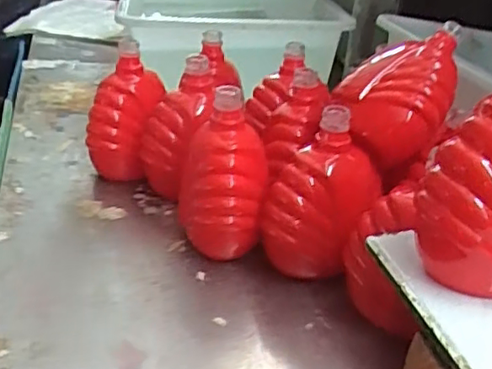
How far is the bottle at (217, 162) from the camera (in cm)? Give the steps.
Opposite edges: (240, 89), (212, 259)
Real size ≈ 17.9 cm
Apparent size = √((240 - 212)² + (259 - 89)²) = 172 px
Focal length ≈ 620 px
Distance = focal length × real size / apparent size = 620 × 17.9 / 172 = 64.5 cm
